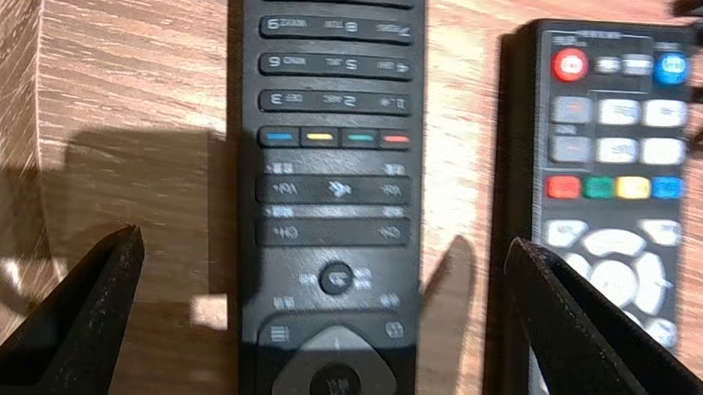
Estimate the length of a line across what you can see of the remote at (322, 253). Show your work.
Actual span ~ 4.6 cm
Opposite edges: (239, 252), (419, 255)
Span in the image = sqrt((419 - 239)**2 + (255 - 252)**2) = 180 px
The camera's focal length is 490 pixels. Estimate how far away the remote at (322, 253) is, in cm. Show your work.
Depth = focal length * actual span / span in the image = 490 * 4.6 / 180 = 12.5 cm
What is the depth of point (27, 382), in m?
0.08
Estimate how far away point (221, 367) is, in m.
0.14
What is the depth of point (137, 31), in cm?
13.2
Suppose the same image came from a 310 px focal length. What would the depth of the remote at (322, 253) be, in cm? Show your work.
Depth = focal length * actual span / span in the image = 310 * 4.6 / 180 = 7.9 cm
